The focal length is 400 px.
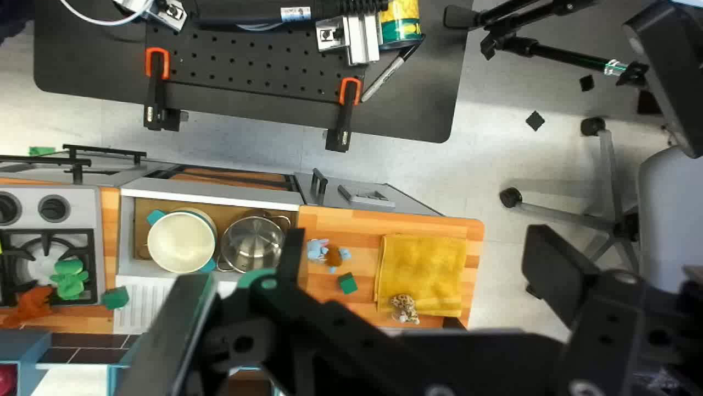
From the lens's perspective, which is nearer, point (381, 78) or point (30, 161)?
point (381, 78)

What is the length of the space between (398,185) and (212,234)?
74.7 cm

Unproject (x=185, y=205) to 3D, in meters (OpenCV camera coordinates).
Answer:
(-0.338, 0.015, 0.824)

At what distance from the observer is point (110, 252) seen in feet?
2.405

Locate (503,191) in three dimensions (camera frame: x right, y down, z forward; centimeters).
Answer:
(55.0, -2.5, 144.7)

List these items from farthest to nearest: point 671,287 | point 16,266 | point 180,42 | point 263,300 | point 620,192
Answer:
1. point 620,192
2. point 671,287
3. point 16,266
4. point 180,42
5. point 263,300

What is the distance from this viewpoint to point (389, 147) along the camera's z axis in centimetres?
136.0

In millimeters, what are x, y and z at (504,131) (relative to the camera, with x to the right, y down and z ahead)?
(540, -233, 1416)

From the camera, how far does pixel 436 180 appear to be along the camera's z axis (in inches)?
55.36

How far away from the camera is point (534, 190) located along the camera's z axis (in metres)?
1.474

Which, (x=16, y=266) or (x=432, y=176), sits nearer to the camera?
(x=16, y=266)

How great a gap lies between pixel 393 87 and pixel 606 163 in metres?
1.123

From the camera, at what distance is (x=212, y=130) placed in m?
1.259

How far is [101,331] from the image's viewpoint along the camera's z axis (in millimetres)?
758

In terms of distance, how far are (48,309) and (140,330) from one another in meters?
0.158

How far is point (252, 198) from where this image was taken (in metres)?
0.803

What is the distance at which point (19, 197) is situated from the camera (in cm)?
67.6

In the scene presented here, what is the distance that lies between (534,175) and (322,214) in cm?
99.7

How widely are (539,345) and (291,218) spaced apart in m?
0.771

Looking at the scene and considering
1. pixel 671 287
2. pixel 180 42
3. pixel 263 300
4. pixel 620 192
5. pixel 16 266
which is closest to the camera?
pixel 263 300

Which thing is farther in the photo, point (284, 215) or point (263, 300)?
point (284, 215)

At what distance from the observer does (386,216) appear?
0.806 m

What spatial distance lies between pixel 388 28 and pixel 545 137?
1.080 metres
